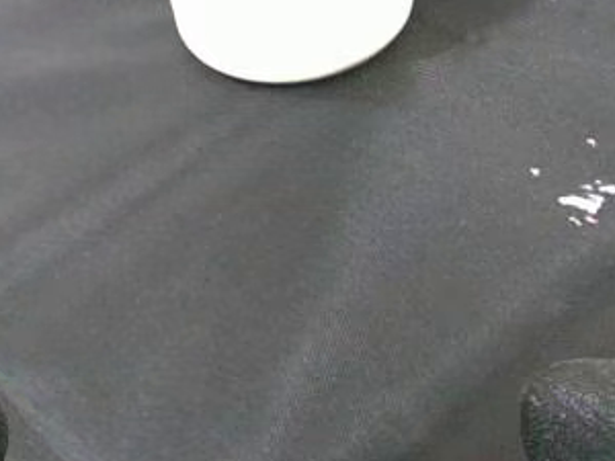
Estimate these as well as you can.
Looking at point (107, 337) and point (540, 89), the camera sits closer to point (107, 337).
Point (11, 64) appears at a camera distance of 214 mm.
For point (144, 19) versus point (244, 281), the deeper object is point (144, 19).
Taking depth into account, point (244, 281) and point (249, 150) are 36 mm apart.
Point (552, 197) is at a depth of 199 mm.
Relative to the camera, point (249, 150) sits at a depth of 202 mm.
